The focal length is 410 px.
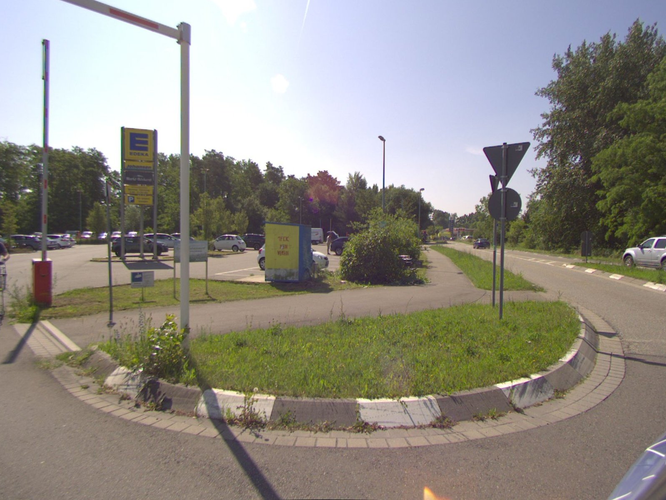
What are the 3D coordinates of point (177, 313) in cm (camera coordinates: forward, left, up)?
(900, 341, -135)

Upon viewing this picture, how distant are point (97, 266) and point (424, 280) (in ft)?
54.3

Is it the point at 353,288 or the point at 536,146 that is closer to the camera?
the point at 353,288

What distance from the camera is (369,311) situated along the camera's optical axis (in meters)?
8.99

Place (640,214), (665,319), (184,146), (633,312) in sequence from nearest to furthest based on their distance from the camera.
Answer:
(184,146) → (665,319) → (633,312) → (640,214)

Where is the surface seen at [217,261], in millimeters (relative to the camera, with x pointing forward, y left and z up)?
(25733, 7213, -715)

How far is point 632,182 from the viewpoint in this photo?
2867cm

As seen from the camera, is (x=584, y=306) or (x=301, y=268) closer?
(x=584, y=306)

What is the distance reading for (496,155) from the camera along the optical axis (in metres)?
7.62

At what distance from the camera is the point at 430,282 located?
17.1 metres

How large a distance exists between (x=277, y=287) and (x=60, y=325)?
23.5 feet

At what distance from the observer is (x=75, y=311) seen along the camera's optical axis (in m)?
8.95

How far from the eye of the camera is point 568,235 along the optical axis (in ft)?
141

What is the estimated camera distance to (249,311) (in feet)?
30.7

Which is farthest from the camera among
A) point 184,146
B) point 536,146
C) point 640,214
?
point 536,146

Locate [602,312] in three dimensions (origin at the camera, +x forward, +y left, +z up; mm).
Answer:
(9483, -6108, -1356)

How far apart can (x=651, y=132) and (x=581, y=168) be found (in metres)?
9.17

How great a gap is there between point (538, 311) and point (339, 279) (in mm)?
9923

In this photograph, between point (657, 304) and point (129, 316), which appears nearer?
point (129, 316)

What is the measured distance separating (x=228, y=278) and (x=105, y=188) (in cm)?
776

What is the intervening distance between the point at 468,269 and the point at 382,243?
6898mm

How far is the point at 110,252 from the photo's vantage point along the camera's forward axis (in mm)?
9787

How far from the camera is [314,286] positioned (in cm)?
1449
